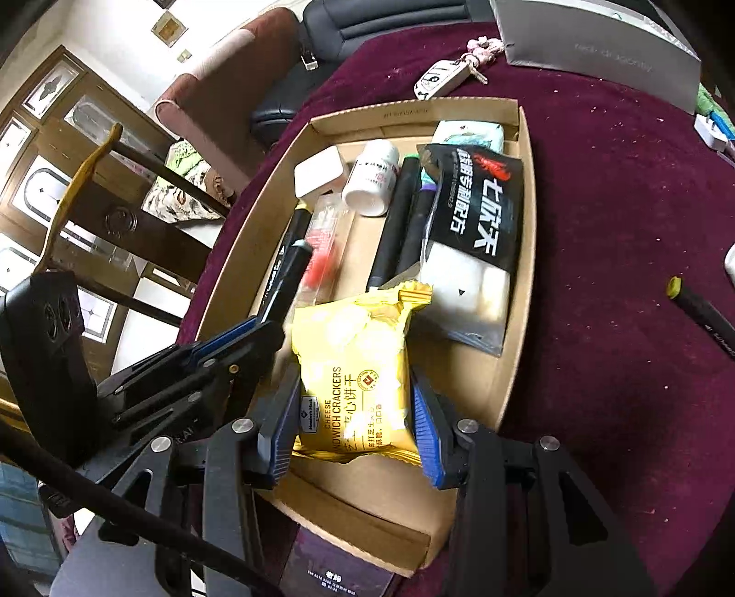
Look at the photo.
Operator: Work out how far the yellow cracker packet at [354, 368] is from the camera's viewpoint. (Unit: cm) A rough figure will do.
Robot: 10 cm, roughly.
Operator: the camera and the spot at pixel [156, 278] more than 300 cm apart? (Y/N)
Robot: N
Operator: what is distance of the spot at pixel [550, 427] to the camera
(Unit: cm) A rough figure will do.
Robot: The camera is 11 cm from the spot at pixel [550, 427].
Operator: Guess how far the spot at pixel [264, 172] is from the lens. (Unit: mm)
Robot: Somewhere near 289 mm.
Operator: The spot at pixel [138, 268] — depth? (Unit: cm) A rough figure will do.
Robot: Around 115 cm.
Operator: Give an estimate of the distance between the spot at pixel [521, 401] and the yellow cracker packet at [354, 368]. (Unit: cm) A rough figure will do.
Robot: Somewhere around 10 cm.
